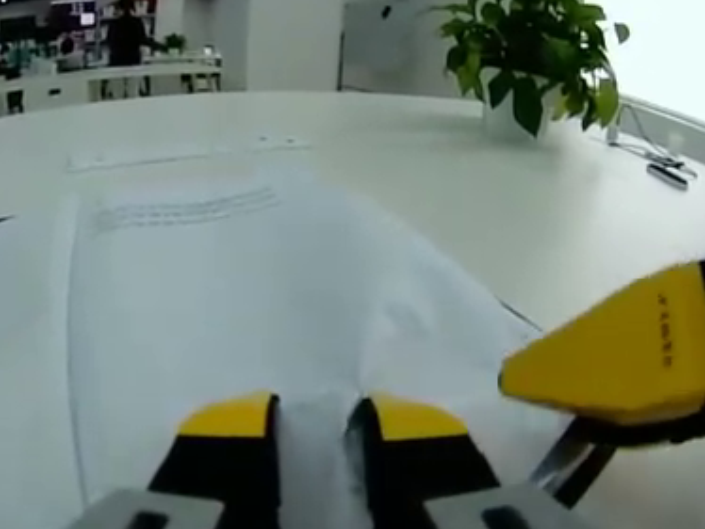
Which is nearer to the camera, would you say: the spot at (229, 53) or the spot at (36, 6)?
the spot at (229, 53)
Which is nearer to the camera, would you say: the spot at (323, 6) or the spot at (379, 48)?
the spot at (323, 6)
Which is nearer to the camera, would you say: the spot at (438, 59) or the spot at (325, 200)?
the spot at (325, 200)
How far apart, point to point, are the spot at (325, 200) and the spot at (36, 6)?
approx. 7.36 metres
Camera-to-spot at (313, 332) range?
approx. 0.15 metres
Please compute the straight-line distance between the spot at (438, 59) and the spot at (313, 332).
approx. 2.97 metres
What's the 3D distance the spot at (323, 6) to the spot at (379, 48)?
approx. 0.71 metres
